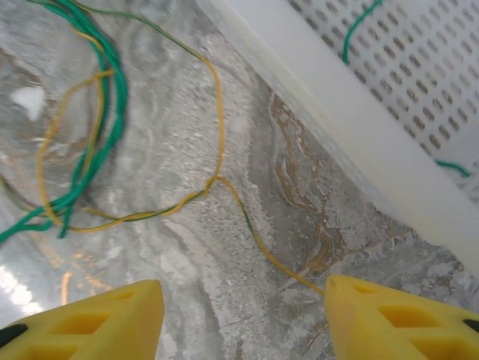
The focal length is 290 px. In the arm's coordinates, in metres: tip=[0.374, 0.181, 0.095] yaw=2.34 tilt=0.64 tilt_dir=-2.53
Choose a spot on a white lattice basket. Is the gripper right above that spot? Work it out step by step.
White lattice basket: pixel (409, 79)
Going straight down, the gripper lands at: (228, 267)
Error right in the picture: about 0.121 m
Error up in the picture: about 0.117 m
Picture right, in the arm's axes = (cos(yaw), sin(yaw)) = (cos(2.34), sin(2.34)) = (-0.696, 0.718)
Picture up, in the arm's axes = (-sin(yaw), cos(yaw)) = (-0.718, -0.696)
Move = error right * picture right + error up * picture up = 0.121 * (-0.696, 0.718) + 0.117 * (-0.718, -0.696) = (-0.168, 0.005) m
Target = tip + move = (0.374, 0.181) + (-0.168, 0.005) = (0.206, 0.186) m
Distance to move = sqrt((-0.168)^2 + 0.005^2) = 0.168 m
Lined up (within 0.02 m)? 0.168 >= 0.02, so no
